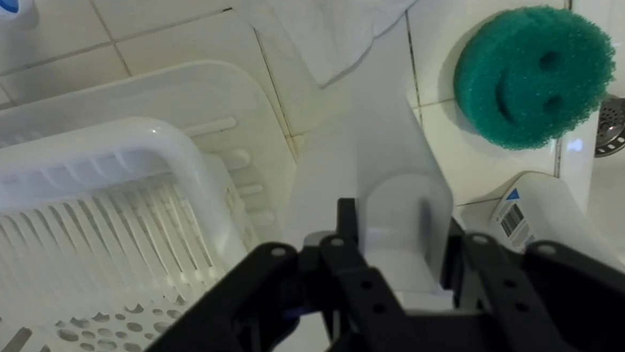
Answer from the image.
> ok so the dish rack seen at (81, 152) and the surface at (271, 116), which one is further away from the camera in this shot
surface at (271, 116)
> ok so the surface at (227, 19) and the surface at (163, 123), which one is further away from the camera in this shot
surface at (227, 19)
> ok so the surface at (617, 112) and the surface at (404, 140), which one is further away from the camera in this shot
surface at (617, 112)
